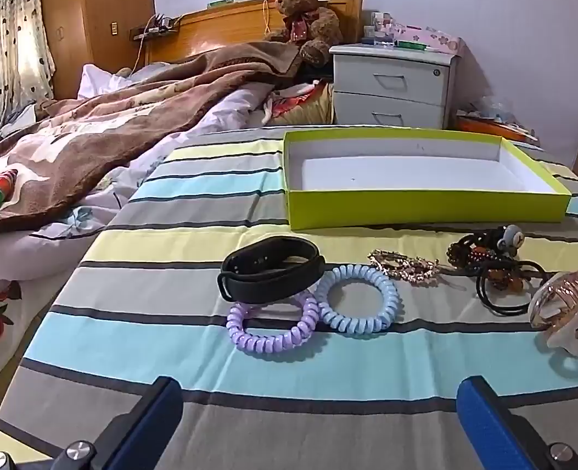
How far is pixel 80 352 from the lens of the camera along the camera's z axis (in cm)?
18.1

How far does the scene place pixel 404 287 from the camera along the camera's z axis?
8.17 inches

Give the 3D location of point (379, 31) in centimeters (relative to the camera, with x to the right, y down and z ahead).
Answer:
(32.5, -81.1, 111.8)

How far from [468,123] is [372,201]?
3.805 ft

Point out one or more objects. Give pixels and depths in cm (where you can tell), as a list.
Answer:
- brown blanket (49, 163): 71.9 cm
- beaded bracelet (406, 267)
- white nightstand (392, 86): 100.2 cm
- purple coil hair tie (273, 326)
- empty lime-green box (425, 210): 25.4 cm
- blue coil hair tie (358, 298)

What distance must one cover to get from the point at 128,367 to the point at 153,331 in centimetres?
3.0

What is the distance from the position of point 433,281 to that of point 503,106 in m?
1.388

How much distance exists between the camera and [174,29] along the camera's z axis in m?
1.734

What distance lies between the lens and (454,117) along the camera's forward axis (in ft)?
3.917

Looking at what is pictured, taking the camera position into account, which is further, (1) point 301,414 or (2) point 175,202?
(2) point 175,202

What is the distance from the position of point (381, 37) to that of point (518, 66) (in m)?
0.611

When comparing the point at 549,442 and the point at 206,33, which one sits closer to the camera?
the point at 549,442

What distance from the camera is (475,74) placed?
1187 millimetres

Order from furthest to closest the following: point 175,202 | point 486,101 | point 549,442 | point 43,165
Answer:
1. point 486,101
2. point 43,165
3. point 175,202
4. point 549,442

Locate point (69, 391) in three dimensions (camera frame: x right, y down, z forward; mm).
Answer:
(-135, 87, 156)

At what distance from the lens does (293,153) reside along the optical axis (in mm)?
378

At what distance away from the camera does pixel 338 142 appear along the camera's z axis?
37.4 cm

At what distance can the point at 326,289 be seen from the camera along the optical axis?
207 mm
